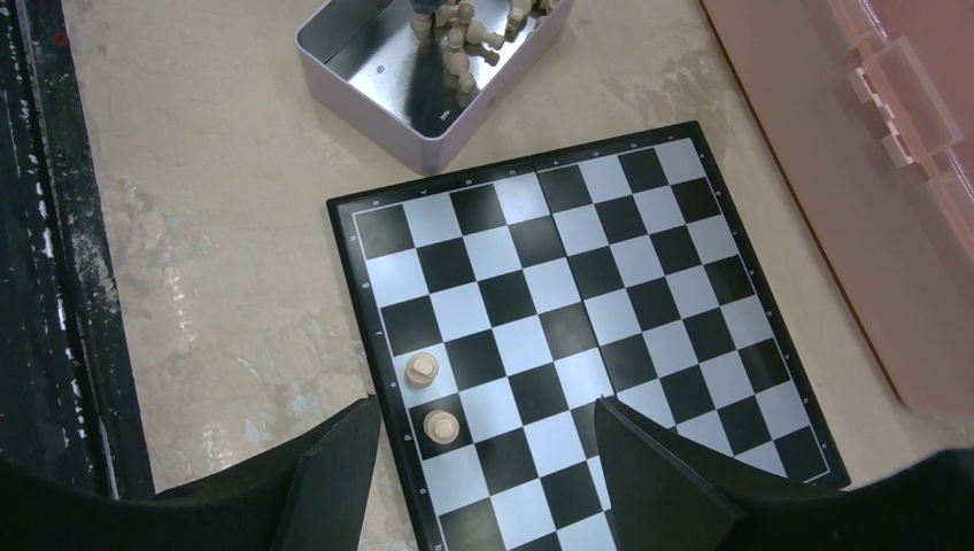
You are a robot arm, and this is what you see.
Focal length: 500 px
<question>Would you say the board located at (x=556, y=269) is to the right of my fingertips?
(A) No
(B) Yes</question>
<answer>B</answer>
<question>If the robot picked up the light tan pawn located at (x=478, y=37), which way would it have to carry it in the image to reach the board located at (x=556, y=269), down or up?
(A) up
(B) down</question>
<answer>B</answer>
